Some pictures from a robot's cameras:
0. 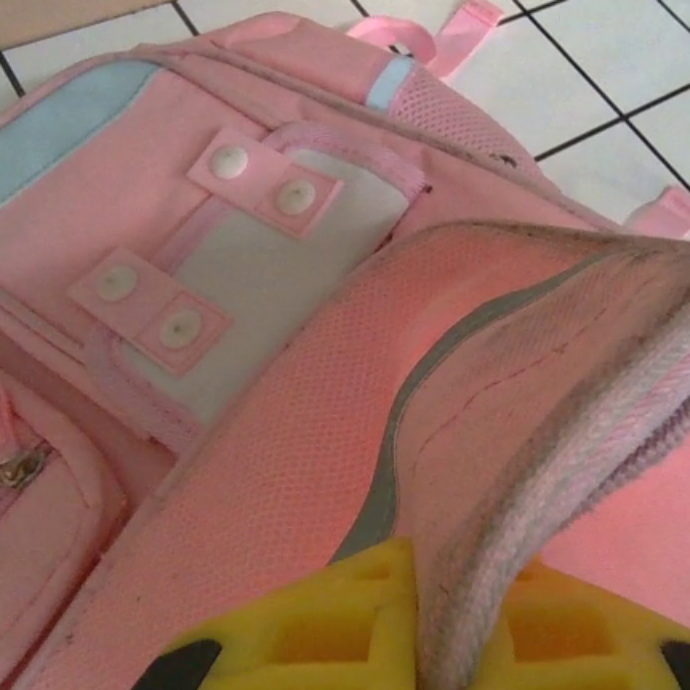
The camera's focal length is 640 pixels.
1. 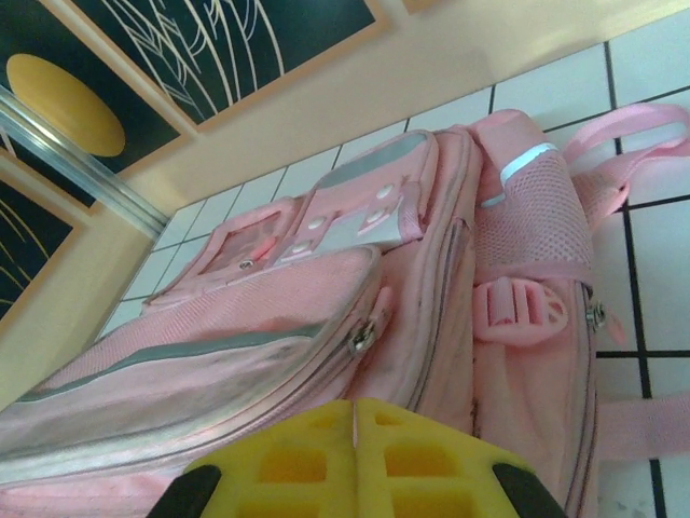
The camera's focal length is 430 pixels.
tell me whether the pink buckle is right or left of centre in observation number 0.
left
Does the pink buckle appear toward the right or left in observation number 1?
right
